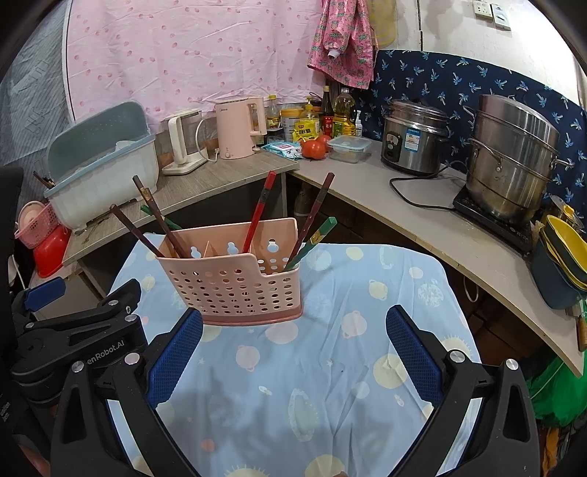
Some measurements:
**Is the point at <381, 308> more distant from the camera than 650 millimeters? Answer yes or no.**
No.

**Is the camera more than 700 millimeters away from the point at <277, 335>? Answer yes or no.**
No.

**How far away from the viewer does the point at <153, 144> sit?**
About 532 millimeters.

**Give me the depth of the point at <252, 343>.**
About 310 millimeters.

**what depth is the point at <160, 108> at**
About 617 millimeters.

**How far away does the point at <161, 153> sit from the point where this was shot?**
About 743 millimeters.

